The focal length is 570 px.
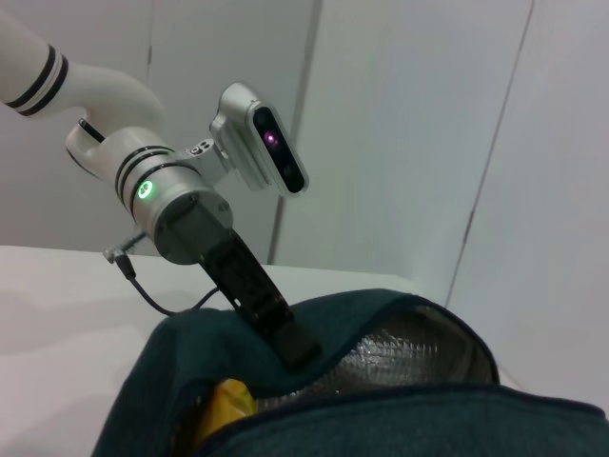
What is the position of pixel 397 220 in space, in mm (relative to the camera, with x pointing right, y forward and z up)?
(142, 942, 17)

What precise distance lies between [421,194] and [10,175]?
1.116 meters

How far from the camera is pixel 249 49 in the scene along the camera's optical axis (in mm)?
1437

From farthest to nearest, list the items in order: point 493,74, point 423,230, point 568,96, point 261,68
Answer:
point 261,68 → point 423,230 → point 493,74 → point 568,96

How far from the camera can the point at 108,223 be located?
158.4 centimetres

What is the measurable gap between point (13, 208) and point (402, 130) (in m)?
1.099

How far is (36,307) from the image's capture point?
627 mm

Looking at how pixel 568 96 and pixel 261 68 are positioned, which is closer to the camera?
pixel 568 96

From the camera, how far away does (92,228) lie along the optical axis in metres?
1.582

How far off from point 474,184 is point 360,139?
37.3cm

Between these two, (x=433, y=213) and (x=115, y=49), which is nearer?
(x=433, y=213)

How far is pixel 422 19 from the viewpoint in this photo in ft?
2.947

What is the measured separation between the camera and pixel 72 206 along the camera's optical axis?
5.071 ft

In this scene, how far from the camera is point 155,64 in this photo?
141.6cm

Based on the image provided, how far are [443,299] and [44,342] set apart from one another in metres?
0.511

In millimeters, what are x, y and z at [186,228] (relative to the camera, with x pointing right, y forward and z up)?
(-101, 470, 2)

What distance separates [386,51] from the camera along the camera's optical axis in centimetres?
100.6

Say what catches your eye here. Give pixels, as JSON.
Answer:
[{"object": "yellow banana", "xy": [225, 405]}]
